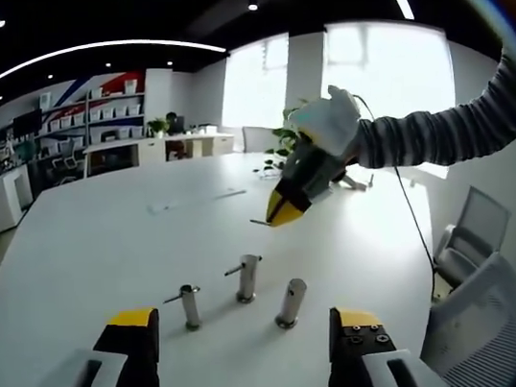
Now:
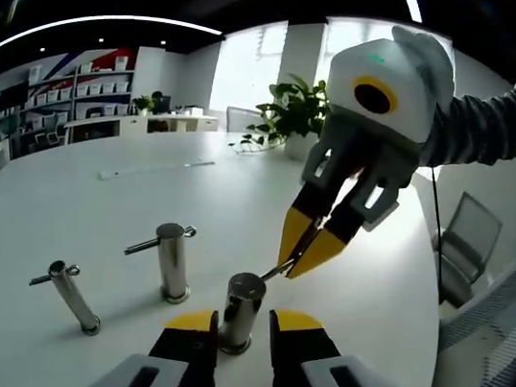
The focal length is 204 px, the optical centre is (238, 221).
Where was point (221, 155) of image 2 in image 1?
[249, 182]
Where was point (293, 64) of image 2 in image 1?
[298, 76]
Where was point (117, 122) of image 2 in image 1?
[135, 146]
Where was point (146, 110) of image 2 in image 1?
[162, 132]
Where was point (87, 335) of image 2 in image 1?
[192, 331]
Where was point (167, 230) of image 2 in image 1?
[247, 259]
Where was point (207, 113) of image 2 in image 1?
[221, 131]
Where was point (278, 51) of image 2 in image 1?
[283, 63]
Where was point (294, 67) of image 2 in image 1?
[300, 79]
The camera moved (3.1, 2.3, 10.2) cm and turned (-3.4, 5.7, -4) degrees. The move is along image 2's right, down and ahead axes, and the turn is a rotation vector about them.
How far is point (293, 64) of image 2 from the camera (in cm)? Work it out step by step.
Match in image 1: (298, 76)
Lens distortion: too large to triangulate
Depth by eye ≈ 217.4 cm
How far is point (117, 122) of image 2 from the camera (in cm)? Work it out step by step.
Match in image 1: (135, 146)
Lens distortion: too large to triangulate
Depth by eye ≈ 222.7 cm
